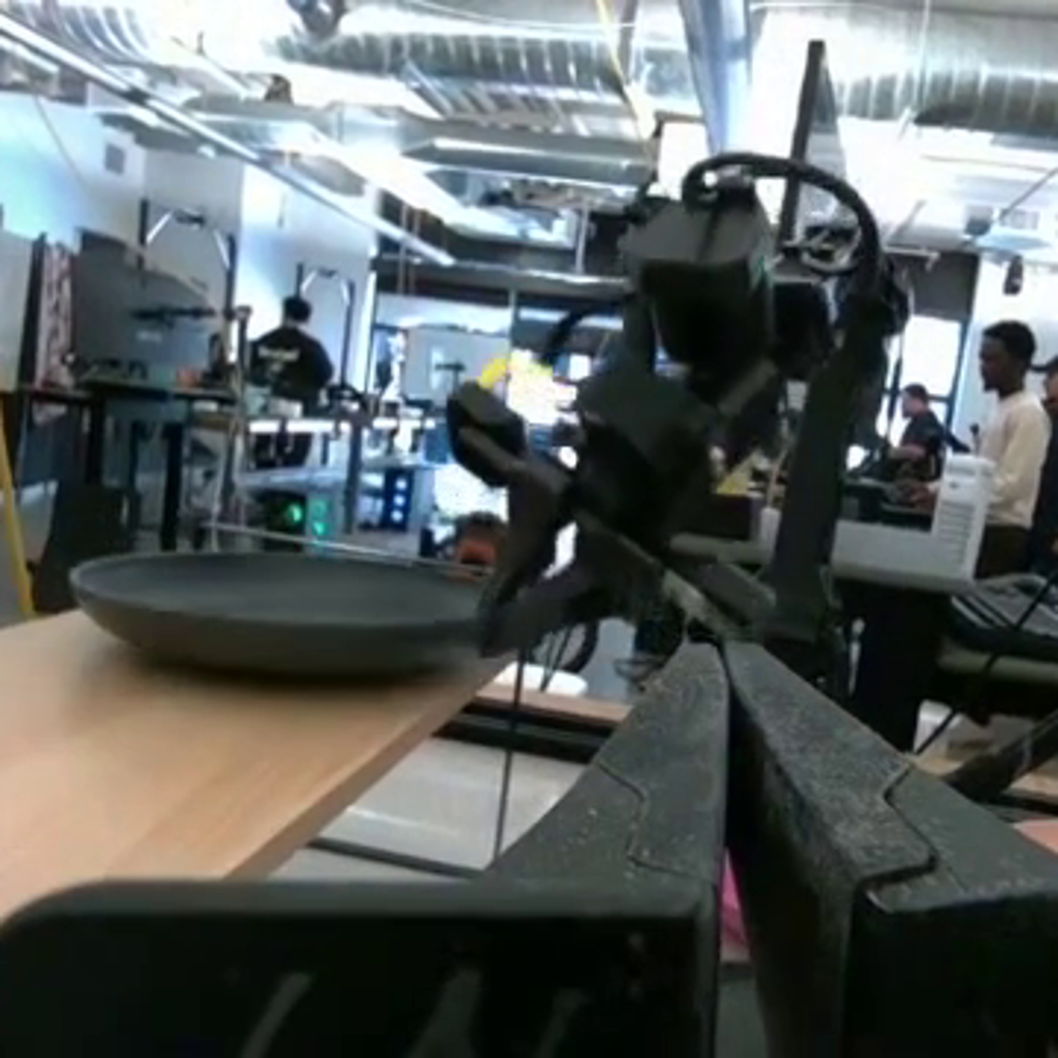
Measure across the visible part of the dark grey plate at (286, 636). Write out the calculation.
Real size ≈ 16.2 cm
Edge pixels: (79, 604), (475, 624)
Apparent size = √((475 − 79)² + (624 − 604)²) = 397 px
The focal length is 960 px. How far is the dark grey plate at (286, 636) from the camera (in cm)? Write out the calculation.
Depth = focal length × real size / apparent size = 960 × 16.2 / 397 = 39.2 cm
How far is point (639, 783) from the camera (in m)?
0.072
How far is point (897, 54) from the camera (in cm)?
351.4
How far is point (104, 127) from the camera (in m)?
4.619
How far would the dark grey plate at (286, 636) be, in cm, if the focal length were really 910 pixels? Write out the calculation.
Depth = focal length × real size / apparent size = 910 × 16.2 / 397 = 37.1 cm
